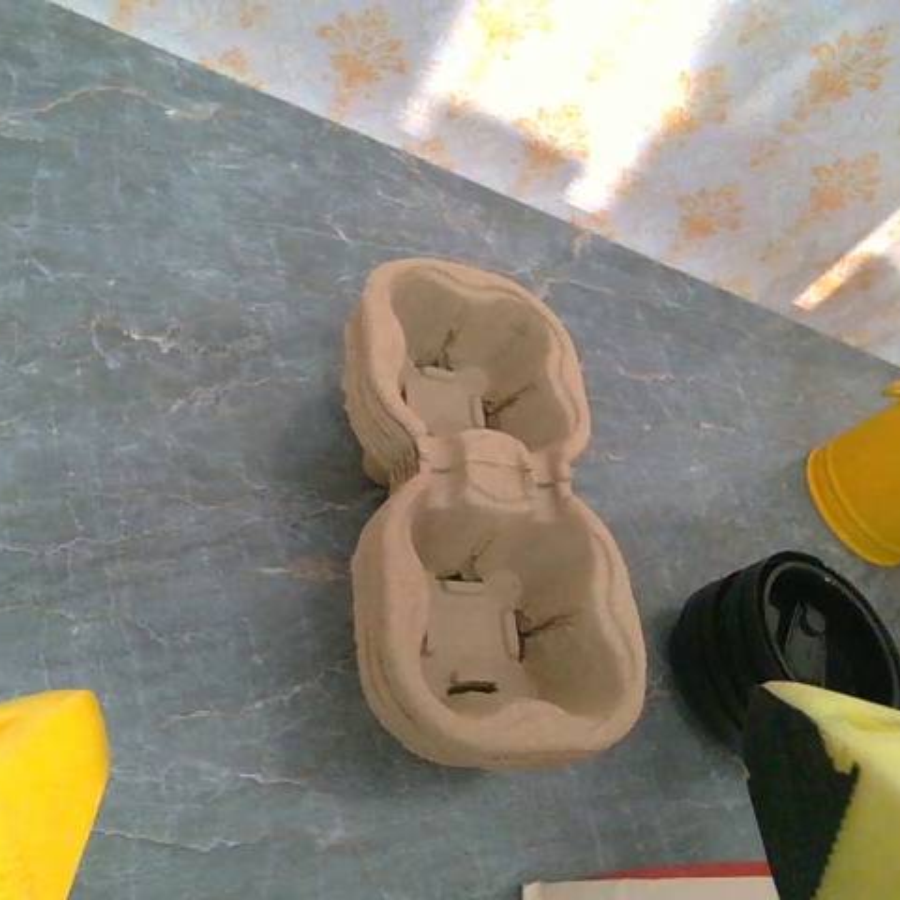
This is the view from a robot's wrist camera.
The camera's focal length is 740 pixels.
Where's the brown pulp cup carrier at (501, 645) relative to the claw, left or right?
right

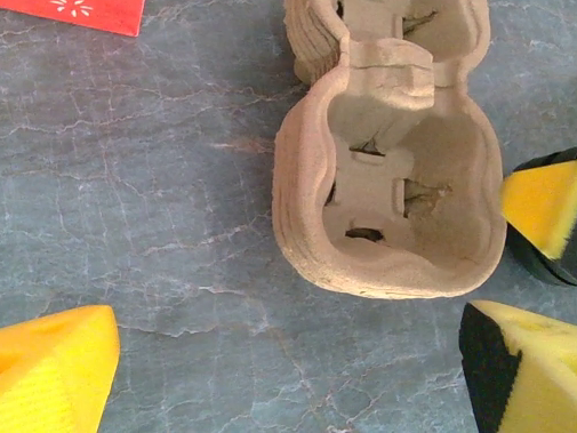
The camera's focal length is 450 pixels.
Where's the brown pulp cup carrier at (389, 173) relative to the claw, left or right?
right

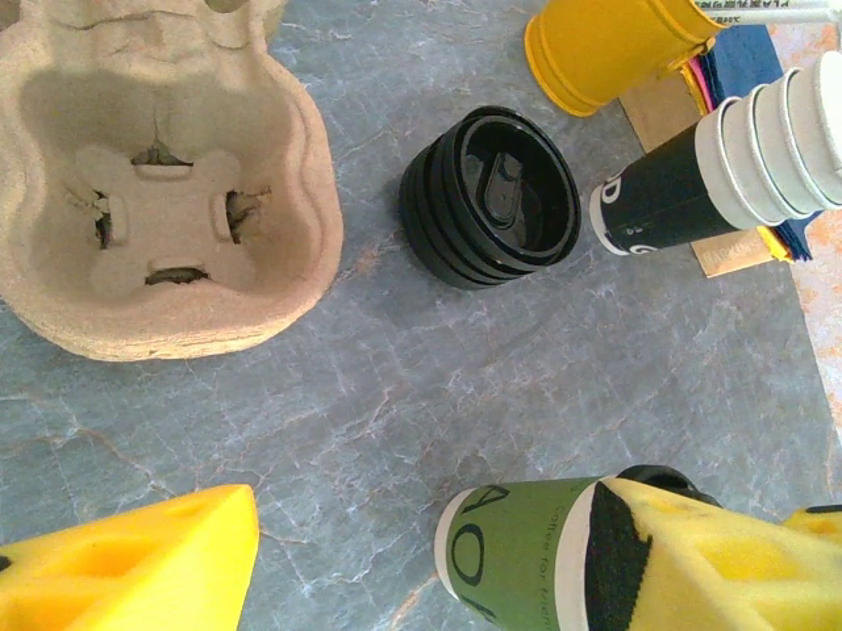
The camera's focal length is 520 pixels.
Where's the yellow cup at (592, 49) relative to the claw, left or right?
right

